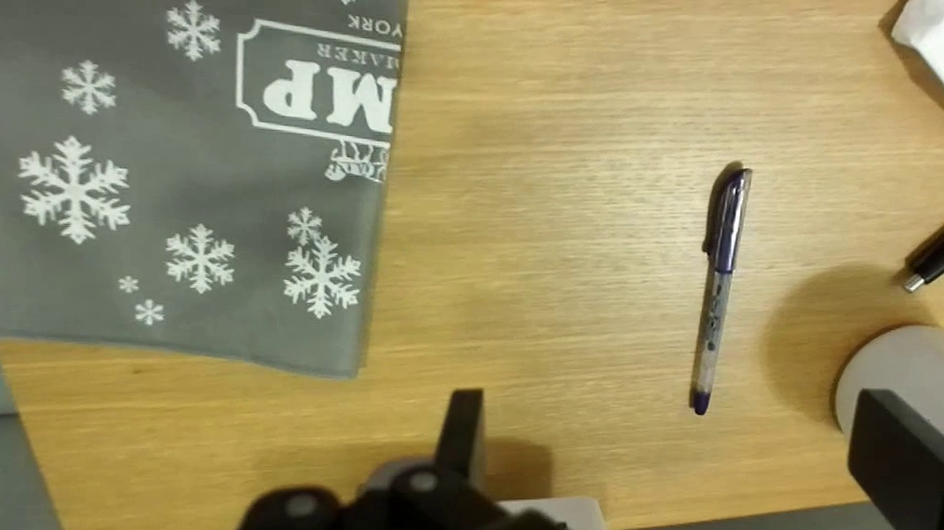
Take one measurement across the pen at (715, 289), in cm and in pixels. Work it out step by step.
Physical size ≈ 13.8 cm
Endpoints: (694, 408), (737, 170)
Size in the image = √((737 − 694)² + (408 − 170)²) = 242 px
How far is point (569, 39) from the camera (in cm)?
30.9
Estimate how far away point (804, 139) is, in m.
0.346
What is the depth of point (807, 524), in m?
0.491
